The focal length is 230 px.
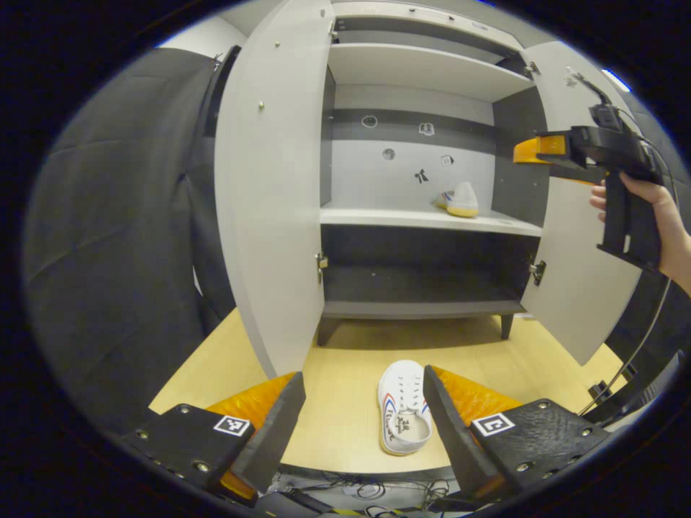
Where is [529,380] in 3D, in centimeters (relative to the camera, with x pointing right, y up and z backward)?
(39.6, -30.6, -31.0)

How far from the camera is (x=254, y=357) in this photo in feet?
1.444

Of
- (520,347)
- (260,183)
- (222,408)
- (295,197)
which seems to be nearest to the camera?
(222,408)

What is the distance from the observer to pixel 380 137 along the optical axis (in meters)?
0.558

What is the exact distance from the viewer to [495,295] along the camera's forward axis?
1.536ft

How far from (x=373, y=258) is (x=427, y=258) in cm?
16.3

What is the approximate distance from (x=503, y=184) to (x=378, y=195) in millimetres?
375

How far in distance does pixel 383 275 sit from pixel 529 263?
37.9 centimetres

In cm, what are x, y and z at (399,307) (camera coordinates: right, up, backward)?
(11.0, -11.3, -45.0)

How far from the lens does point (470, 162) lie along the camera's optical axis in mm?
558

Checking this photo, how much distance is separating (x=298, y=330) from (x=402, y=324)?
361mm

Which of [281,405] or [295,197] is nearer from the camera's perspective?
[281,405]

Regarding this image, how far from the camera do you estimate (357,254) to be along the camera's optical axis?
67.3cm

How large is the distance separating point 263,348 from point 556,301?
50.8 centimetres

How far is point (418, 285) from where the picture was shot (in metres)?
0.541

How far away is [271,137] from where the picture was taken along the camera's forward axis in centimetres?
17.4

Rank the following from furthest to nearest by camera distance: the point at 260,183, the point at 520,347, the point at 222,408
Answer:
the point at 520,347 > the point at 260,183 > the point at 222,408

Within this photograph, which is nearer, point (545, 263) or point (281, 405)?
point (281, 405)

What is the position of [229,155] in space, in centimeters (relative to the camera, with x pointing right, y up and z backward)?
(-7.7, 7.5, -12.1)

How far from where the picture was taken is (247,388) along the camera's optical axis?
0.352 m

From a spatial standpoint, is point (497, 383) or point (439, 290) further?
point (439, 290)

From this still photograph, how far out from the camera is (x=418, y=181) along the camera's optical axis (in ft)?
1.972

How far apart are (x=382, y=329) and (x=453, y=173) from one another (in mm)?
540
